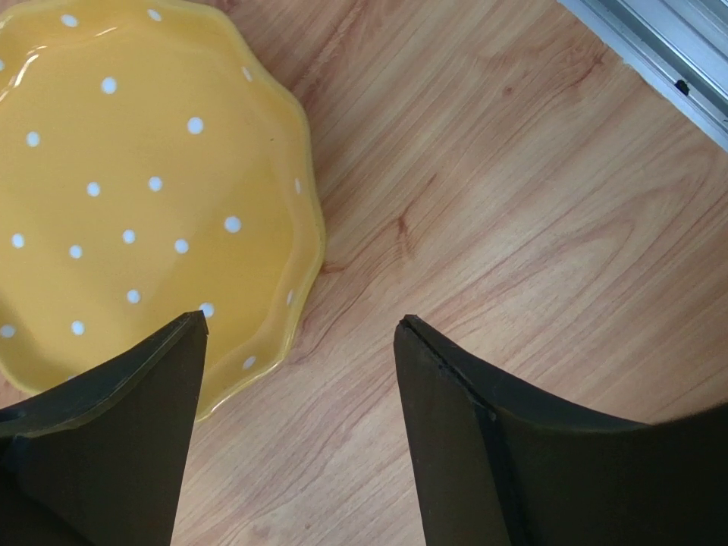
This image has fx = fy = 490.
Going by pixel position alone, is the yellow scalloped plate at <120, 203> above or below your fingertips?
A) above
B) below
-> A)
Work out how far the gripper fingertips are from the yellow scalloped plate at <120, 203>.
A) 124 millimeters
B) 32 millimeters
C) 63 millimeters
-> A)
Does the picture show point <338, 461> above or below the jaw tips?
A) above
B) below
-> B)
